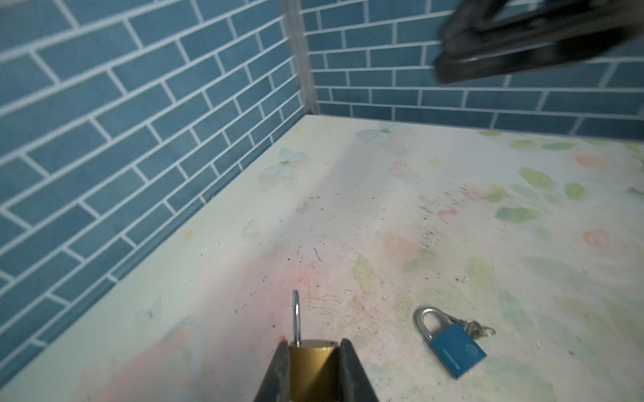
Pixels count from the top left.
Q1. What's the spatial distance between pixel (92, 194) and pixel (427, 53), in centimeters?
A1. Roughly 67.3 cm.

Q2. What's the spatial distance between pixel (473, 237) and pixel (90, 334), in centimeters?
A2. Roughly 58.6 cm.

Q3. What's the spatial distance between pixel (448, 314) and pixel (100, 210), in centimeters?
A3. Roughly 54.4 cm.

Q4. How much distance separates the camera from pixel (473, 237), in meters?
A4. Its depth is about 0.307 m.

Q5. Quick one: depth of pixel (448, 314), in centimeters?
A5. 25.5 cm from the camera.

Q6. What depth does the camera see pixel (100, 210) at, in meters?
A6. It's roughly 0.385 m from the lens.

